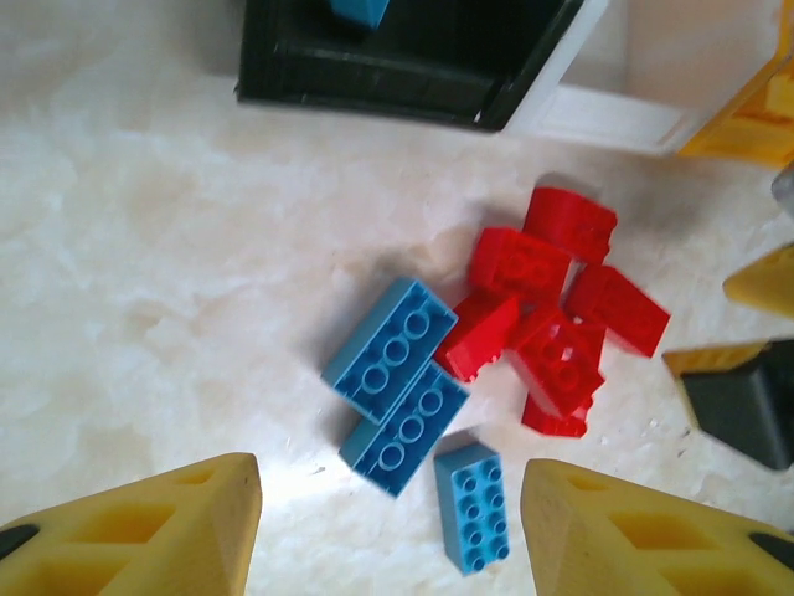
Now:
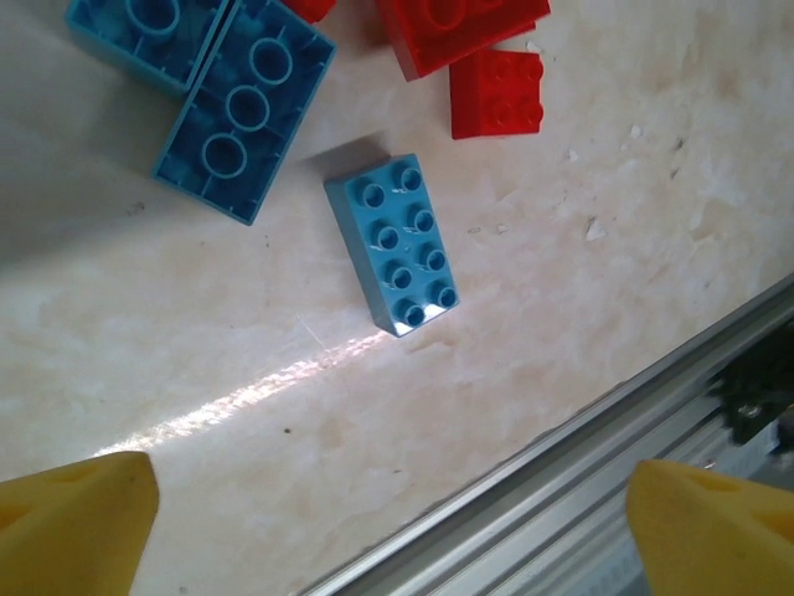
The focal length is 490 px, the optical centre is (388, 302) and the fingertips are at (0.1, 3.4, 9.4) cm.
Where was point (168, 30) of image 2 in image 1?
[378, 390]
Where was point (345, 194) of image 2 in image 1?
[450, 477]
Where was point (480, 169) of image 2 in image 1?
[537, 449]
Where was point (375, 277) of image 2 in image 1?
[457, 531]
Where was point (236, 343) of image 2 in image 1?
[353, 560]
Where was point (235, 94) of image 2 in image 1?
[406, 421]
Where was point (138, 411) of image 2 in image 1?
out of view
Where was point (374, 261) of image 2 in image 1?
[459, 522]
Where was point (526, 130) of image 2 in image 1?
[574, 437]
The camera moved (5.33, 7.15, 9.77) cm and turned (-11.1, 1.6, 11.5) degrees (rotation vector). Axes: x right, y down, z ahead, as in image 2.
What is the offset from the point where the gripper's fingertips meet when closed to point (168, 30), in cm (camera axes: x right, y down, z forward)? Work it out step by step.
Match in image 1: (378, 390)
Lens distortion: small
Without the rotation = (378, 390) rotated by (11.1, -1.6, -11.5) degrees = (373, 296)
Parallax in y = 296 − 30 = 266 px
Pixels from centre = 296 − 302 = -6 px
Depth = (focal length × move down − pixels from centre × move ahead) ÷ parallax = (490 × 7.15 − (-6) × 9.77) ÷ 266 = (3503.5 − (-58.62)) ÷ 266 = 3562.12 ÷ 266 = 13.4 cm
Right of the camera = (x − centre x) × depth ÷ focal length = (168 − 388) × 13.4 ÷ 490 = -6.0 cm
Down from the camera = (y − centre y) × depth ÷ focal length = (30 − 302) × 13.4 ÷ 490 = -7.4 cm
Offset = (right, down, depth) − fingertips = (-6.0, -7.4, 13.4) − (0.1, 3.4, 9.4) = (-6.1, -10.8, 4.0) cm
Between the fingers? no
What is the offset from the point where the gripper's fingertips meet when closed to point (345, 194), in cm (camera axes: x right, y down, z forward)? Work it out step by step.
Match in image 1: (450, 477)
Lens distortion: small
Without the rotation = (450, 477) rotated by (11.1, -1.6, -11.5) degrees = (456, 362)
Parallax in y = 362 − 194 = 168 px
Pixels from centre = 362 − 302 = 60 px
Depth = (focal length × move down − pixels from centre × move ahead) ÷ parallax = (490 × 7.15 − 60 × 9.77) ÷ 168 = (3503.5 − 586.2) ÷ 168 = 2917.3 ÷ 168 = 17.4 cm
Right of the camera = (x − centre x) × depth ÷ focal length = (345 − 388) × 17.4 ÷ 490 = -1.5 cm
Down from the camera = (y − centre y) × depth ÷ focal length = (194 − 302) × 17.4 ÷ 490 = -3.8 cm
Offset = (right, down, depth) − fingertips = (-1.5, -3.8, 17.4) − (0.1, 3.4, 9.4) = (-1.6, -7.2, 8.0) cm
Between the fingers? no
